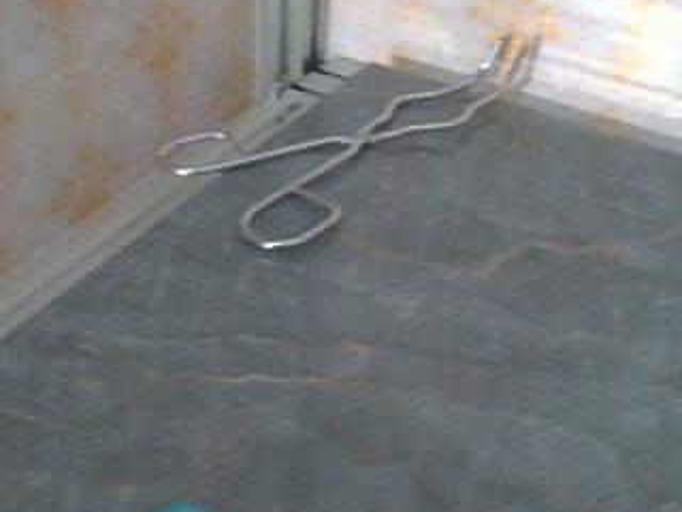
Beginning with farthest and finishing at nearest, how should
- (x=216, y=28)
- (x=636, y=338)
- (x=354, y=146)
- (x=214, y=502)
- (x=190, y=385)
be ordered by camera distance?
(x=216, y=28), (x=354, y=146), (x=636, y=338), (x=190, y=385), (x=214, y=502)

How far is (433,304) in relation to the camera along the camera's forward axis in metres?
0.358

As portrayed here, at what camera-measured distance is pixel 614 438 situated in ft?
0.994

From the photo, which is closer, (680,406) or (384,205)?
(680,406)

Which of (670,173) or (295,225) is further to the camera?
(670,173)

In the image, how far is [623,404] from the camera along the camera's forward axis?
0.317 meters

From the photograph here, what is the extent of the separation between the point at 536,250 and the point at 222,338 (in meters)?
0.154

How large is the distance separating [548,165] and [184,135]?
0.225 metres

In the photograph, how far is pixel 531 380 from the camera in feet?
1.066

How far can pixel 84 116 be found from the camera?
0.445 m

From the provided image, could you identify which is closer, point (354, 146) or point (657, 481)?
point (657, 481)

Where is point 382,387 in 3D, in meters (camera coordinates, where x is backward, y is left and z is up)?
(-0.317, -0.016, -0.050)

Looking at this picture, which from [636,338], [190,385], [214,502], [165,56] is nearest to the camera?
[214,502]

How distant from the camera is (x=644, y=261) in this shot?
390mm

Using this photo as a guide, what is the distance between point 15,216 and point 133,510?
211mm

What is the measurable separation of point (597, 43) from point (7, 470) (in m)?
0.397

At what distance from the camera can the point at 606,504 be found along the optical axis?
28.0 centimetres

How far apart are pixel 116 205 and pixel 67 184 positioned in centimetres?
2.8

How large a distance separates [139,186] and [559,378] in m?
0.253

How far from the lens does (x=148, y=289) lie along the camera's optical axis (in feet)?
1.164

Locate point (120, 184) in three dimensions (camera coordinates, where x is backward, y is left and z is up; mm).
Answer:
(-489, 129, 41)

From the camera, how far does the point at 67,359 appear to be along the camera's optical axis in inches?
12.57

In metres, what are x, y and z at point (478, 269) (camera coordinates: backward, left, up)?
(-0.379, -0.062, -0.007)
